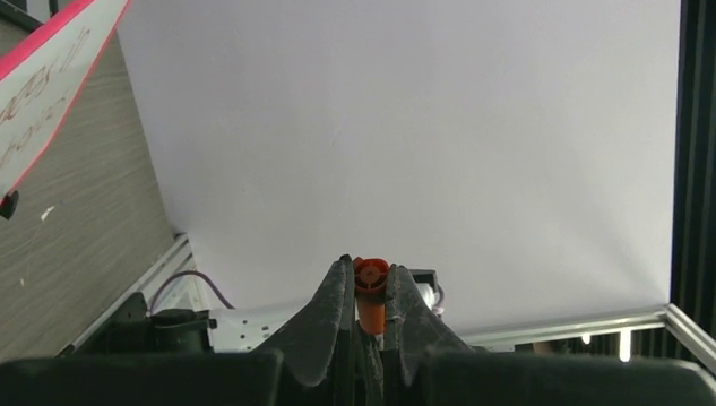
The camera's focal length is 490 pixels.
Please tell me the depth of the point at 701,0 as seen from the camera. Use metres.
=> 2.373 m
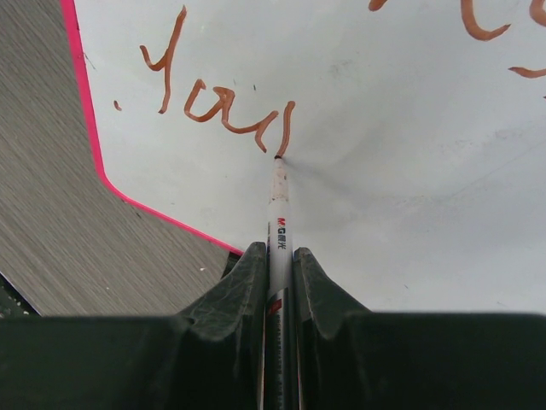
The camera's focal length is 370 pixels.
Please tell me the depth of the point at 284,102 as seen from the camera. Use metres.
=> 0.157 m
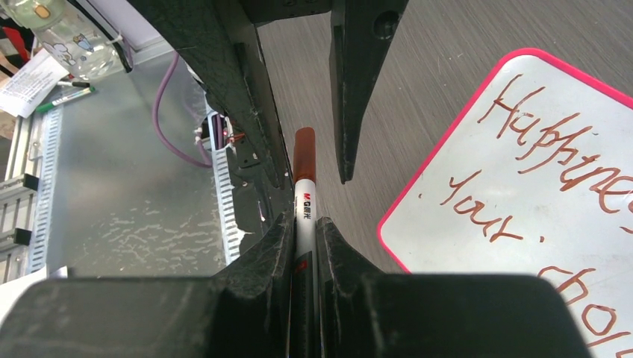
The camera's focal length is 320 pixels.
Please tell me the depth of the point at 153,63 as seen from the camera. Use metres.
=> 0.714 m
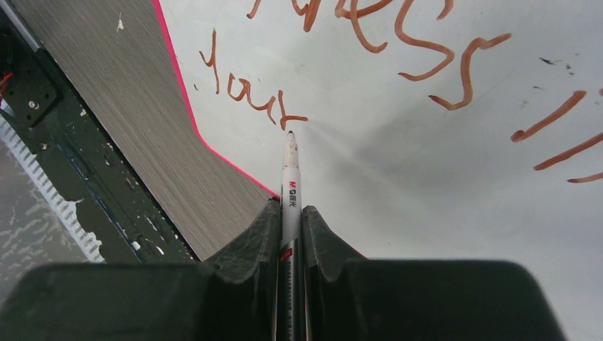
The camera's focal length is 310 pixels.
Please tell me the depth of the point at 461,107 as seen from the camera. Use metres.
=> 0.125 m
